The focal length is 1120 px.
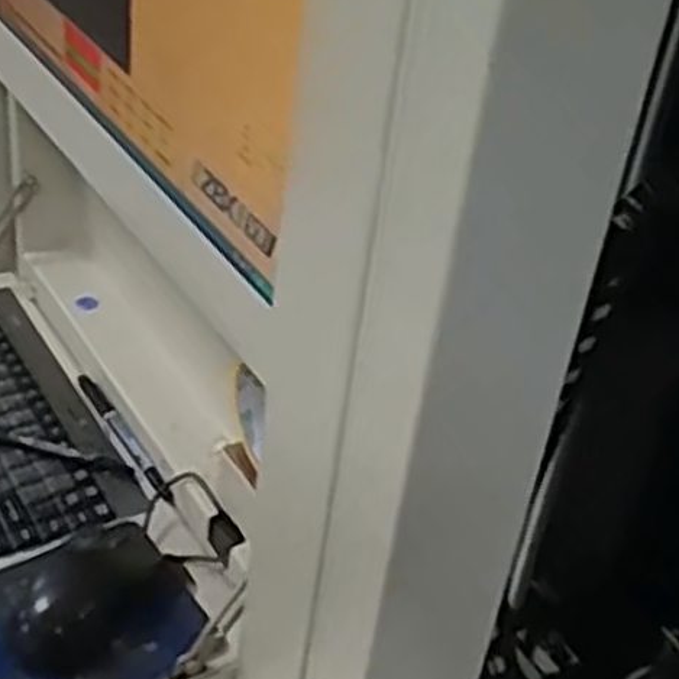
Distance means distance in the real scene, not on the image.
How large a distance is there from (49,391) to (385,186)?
1.677 feet

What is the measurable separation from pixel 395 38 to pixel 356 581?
0.796ft

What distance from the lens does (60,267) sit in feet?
3.090

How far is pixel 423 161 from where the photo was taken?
0.376m

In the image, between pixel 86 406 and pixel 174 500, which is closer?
pixel 174 500

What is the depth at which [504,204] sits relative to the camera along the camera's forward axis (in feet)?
1.502

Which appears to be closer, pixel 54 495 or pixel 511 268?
pixel 511 268

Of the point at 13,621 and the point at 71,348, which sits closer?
the point at 13,621

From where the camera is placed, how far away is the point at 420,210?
1.267 ft

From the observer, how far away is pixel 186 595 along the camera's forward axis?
0.675 meters

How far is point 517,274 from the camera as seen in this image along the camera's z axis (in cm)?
49.0

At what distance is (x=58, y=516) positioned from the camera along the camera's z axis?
0.731 meters

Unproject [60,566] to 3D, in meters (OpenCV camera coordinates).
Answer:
(-0.167, 0.135, 0.667)

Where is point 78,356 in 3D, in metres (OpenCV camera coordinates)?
(-0.208, 0.014, 0.886)

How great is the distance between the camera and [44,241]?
3.057ft

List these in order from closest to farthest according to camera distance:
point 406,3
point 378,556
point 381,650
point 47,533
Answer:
point 406,3
point 378,556
point 381,650
point 47,533

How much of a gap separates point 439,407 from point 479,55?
225 mm

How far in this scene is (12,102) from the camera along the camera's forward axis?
0.854 m

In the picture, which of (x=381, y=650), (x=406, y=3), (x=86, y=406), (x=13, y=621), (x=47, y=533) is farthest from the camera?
(x=86, y=406)

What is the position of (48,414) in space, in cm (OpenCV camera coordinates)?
(-20.9, 5.4, 79.9)

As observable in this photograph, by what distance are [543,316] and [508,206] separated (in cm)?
7.1

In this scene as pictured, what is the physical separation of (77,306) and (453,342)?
475 millimetres

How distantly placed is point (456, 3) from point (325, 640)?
1.071 ft
